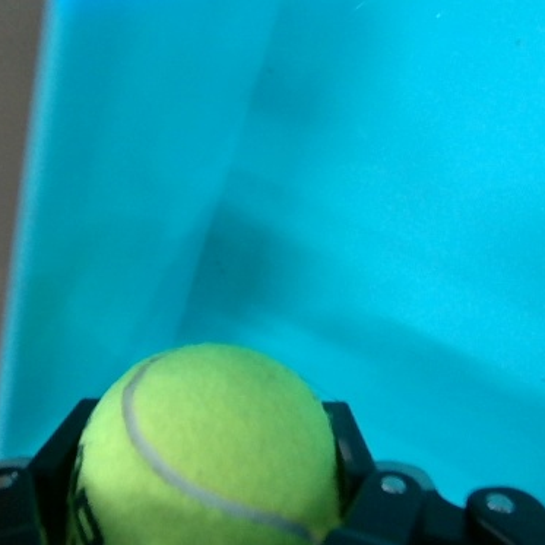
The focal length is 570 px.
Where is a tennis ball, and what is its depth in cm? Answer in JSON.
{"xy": [208, 456], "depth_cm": 10.8}
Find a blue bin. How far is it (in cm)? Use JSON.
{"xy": [376, 124], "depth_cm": 19.9}
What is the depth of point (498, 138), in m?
0.189
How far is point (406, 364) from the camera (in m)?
0.227
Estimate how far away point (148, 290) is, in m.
0.204
